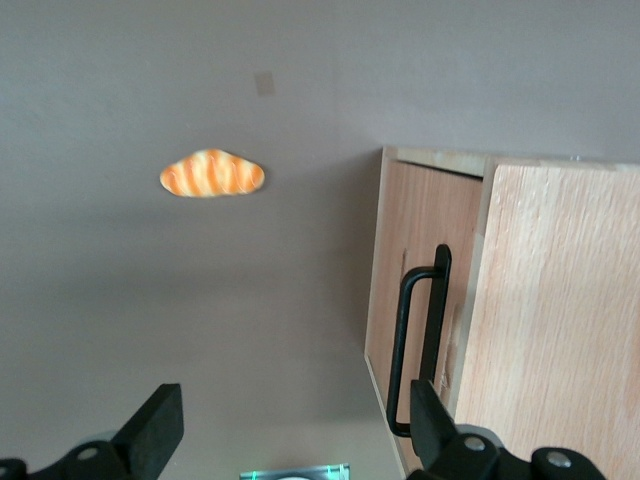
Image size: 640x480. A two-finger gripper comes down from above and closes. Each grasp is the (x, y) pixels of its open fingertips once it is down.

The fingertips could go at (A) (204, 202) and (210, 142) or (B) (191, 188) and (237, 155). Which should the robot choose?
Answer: A

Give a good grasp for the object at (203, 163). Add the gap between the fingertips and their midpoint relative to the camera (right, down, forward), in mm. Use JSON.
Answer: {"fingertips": [[210, 142], [217, 200]], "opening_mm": 80, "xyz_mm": [-152, -103, 539]}

